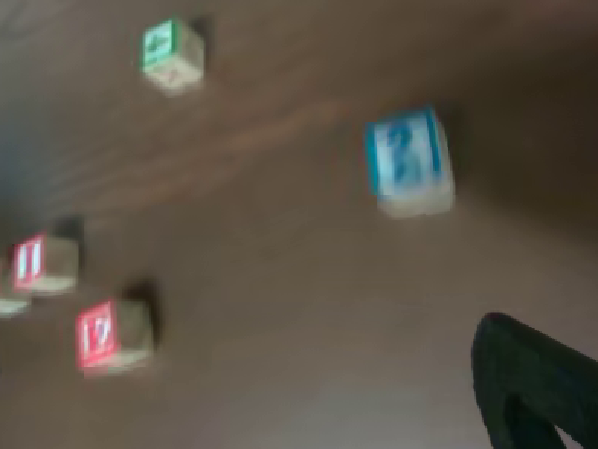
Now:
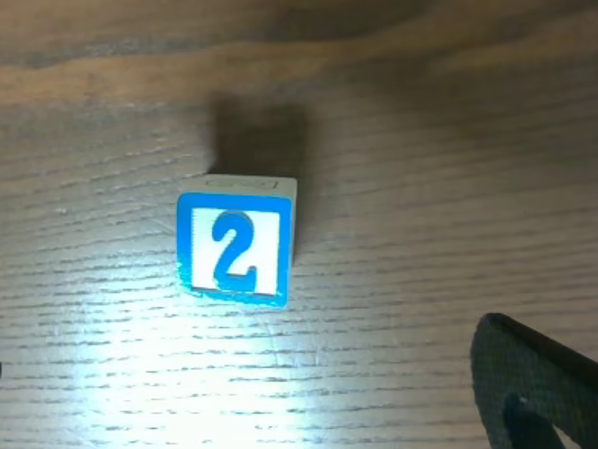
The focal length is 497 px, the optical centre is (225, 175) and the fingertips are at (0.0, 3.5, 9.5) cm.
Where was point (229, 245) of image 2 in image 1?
[399, 144]
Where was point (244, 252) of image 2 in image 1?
[409, 143]
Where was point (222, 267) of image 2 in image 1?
[396, 158]
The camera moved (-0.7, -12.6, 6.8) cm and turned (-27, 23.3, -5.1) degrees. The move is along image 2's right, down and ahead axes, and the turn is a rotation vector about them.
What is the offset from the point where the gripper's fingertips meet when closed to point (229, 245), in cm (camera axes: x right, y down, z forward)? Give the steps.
Same point in image 1: (399, 144)
Lens distortion: small
Corrected for the turn = (399, 144) rotated by (27, -23.3, 5.1) degrees = (210, -102)
Parallax in y = -102 − 245 = -347 px
Pixels from centre = -102 − 175 = -277 px
Depth = (focal length × move down − pixels from centre × move ahead) ÷ parallax = (497 × (-12.6) − (-277) × 6.8) ÷ (-347) = (-6262.2 − (-1883.6)) ÷ (-347) = -4378.6 ÷ (-347) = 12.6 cm
Right of the camera = (x − centre x) × depth ÷ focal length = (229 − 225) × 12.6 ÷ 497 = 0.1 cm
Down from the camera = (y − centre y) × depth ÷ focal length = (245 − 175) × 12.6 ÷ 497 = 1.8 cm
From the fingertips = (right, down, depth) − fingertips = (0.1, 1.8, 12.6) − (0.0, 3.5, 9.5) = (0.1, -1.7, 3.1) cm
Between the fingers? no
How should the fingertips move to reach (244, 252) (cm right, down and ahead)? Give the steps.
Same point in image 1: (409, 143)
Lens distortion: small
Corrected for the turn = (409, 143) rotated by (27, -23.3, 5.1) degrees = (220, -101)
Parallax in y = -101 − 252 = -353 px
Pixels from centre = -101 − 175 = -276 px
Depth = (focal length × move down − pixels from centre × move ahead) ÷ parallax = (497 × (-12.6) − (-276) × 6.8) ÷ (-353) = (-6262.2 − (-1876.8)) ÷ (-353) = -4385.4 ÷ (-353) = 12.4 cm
Right of the camera = (x − centre x) × depth ÷ focal length = (244 − 225) × 12.4 ÷ 497 = 0.5 cm
Down from the camera = (y − centre y) × depth ÷ focal length = (252 − 175) × 12.4 ÷ 497 = 1.9 cm
From the fingertips = (right, down, depth) − fingertips = (0.5, 1.9, 12.4) − (0.0, 3.5, 9.5) = (0.5, -1.6, 2.9) cm
Between the fingers? no
